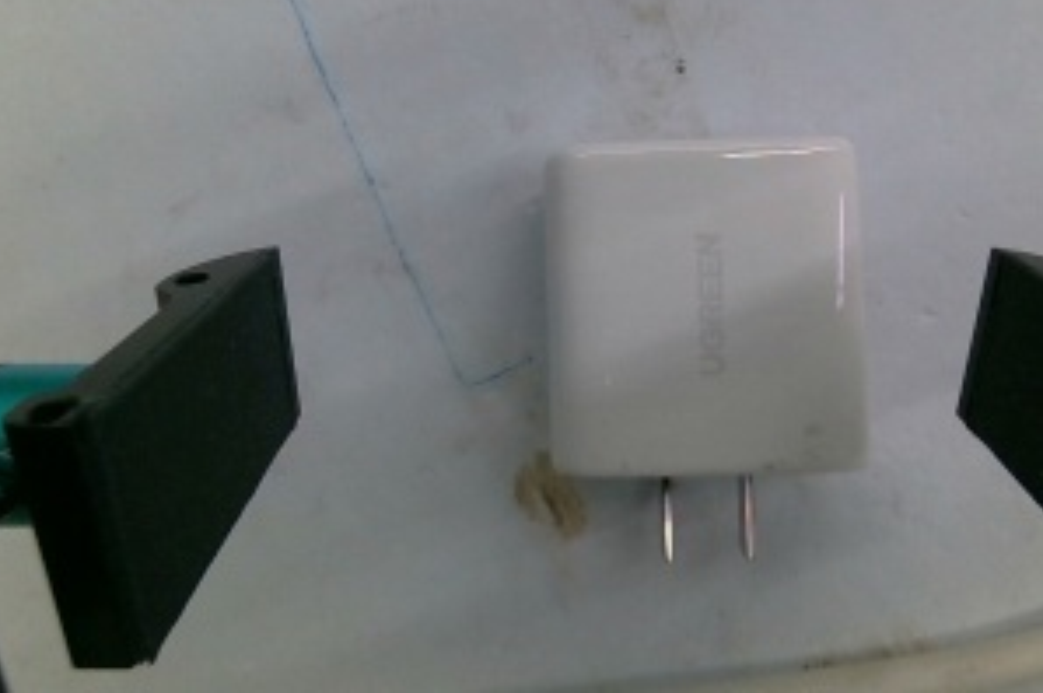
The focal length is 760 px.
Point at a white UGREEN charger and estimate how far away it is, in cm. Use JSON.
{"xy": [701, 229], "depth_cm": 10.7}
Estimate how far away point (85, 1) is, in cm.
14.5
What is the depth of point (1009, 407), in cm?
9.2
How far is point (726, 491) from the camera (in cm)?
13.1
